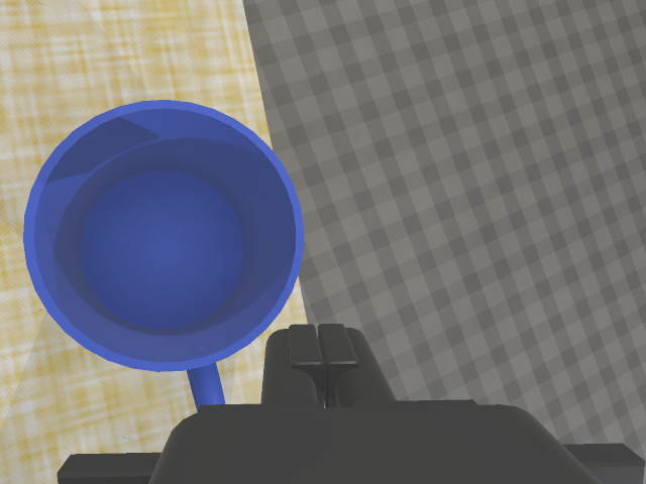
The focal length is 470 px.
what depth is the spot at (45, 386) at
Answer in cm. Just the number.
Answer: 22.5
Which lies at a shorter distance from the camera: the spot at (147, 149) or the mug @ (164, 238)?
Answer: spot at (147, 149)
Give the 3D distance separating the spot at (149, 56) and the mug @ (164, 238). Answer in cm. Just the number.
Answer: 10.1
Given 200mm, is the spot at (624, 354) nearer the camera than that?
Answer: No.
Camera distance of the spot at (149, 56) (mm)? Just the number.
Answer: 254
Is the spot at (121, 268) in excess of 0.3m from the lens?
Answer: No.
